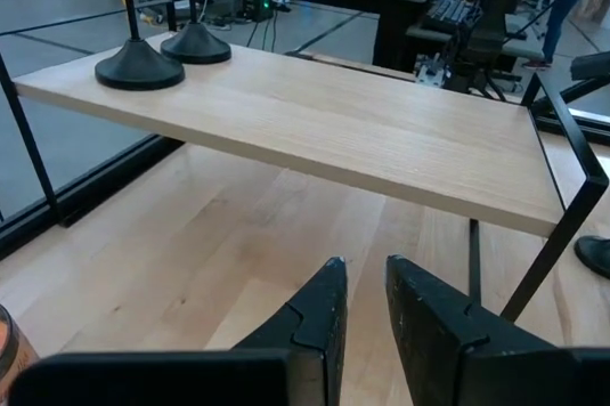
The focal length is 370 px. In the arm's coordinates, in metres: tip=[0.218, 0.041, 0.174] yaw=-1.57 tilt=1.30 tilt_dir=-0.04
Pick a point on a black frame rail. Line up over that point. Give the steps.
Black frame rail: pixel (68, 202)
Where the gripper would land: below the image
Gap right in the image ≈ -0.255 m
Gap up in the image ≈ 0.225 m
Image right, in the arm's axes = (cos(yaw), sin(yaw)) = (cos(-1.57), sin(-1.57)) = (0.001, -1.000)
Image up, in the arm's axes = (-sin(yaw), cos(yaw)) = (1.000, 0.001)
Move = gap right × image right + gap up × image up = -0.255 × (0.001, -1.000) + 0.225 × (1.000, 0.001) = (0.225, 0.255) m
Goal = tip + move = (0.218, 0.041) + (0.225, 0.255) = (0.443, 0.296) m
Distance to move = √(0.225² + 0.255²) = 0.340 m
Lined up already (within 0.02 m)? 0.340 ≥ 0.02, so no
